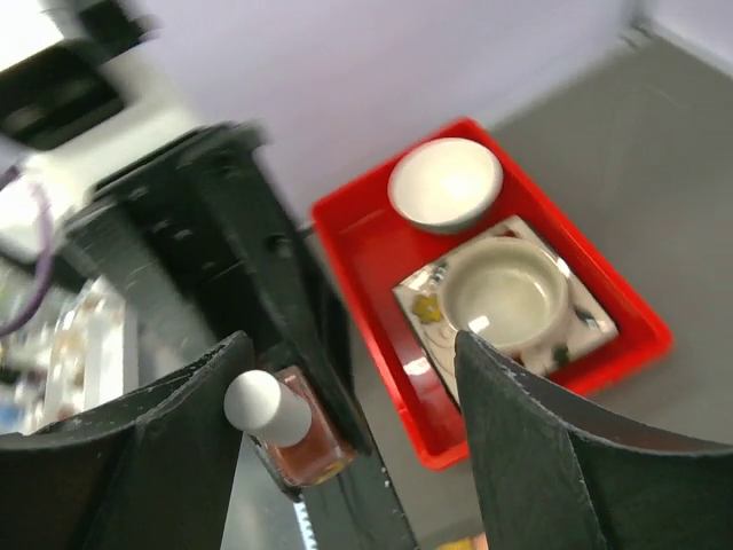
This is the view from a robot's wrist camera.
Tell me the gap between the fingertips and the white cap. Report lengths in cm. about 4.2 cm
